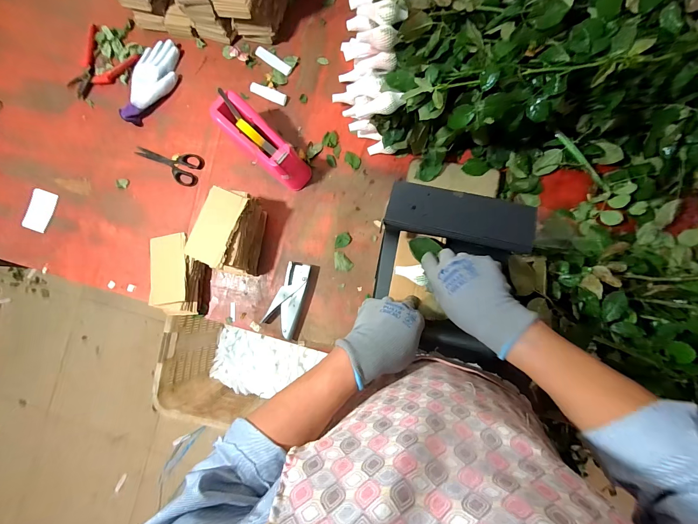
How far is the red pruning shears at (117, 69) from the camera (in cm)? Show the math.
Opposite edges: (129, 19), (79, 99)
Physical span parallel to the image plane ~ 22.2 cm
Span in pixels = sqrt((129 - 79)**2 + (99 - 19)**2) = 94 px
Focal length ~ 300 px
Depth = focal length * physical span / span in pixels = 300 * 22.2 / 94 = 70.9 cm
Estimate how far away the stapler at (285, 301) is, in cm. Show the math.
Opposite edges: (309, 265), (284, 339)
Physical span parallel to the image plane ~ 15.9 cm
Span in pixels = sqrt((309 - 284)**2 + (339 - 265)**2) = 78 px
Depth = focal length * physical span / span in pixels = 300 * 15.9 / 78 = 61.2 cm
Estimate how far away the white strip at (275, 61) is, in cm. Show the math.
Opposite edges: (256, 48), (290, 73)
Physical span parallel to the image plane ~ 9.3 cm
Span in pixels = sqrt((290 - 256)**2 + (73 - 48)**2) = 42 px
Depth = focal length * physical span / span in pixels = 300 * 9.3 / 42 = 66.4 cm
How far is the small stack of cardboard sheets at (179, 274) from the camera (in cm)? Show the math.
Opposite edges: (179, 232), (179, 315)
Physical span parallel to the image plane ~ 17.4 cm
Span in pixels = 315 - 232 = 83 px
Depth = focal length * physical span / span in pixels = 300 * 17.4 / 83 = 62.9 cm
